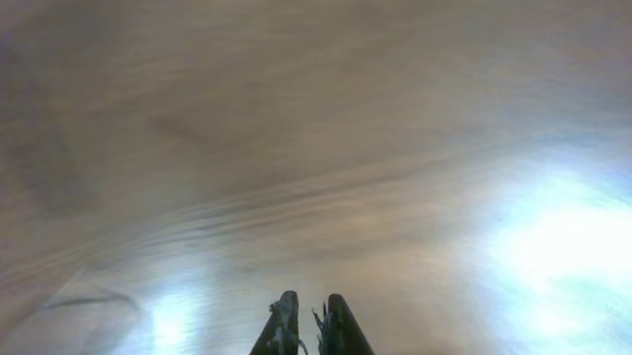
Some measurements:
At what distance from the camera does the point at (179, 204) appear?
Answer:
38.0 cm
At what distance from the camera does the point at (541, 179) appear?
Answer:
31.0 cm
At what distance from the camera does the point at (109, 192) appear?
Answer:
39.1 cm
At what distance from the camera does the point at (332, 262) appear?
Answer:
36.7 cm
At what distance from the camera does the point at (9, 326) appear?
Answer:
47.4 cm
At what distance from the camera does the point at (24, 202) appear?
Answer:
41.5 cm
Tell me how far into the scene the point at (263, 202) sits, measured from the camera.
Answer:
36.2 cm
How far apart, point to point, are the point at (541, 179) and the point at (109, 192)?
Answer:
43.6 cm
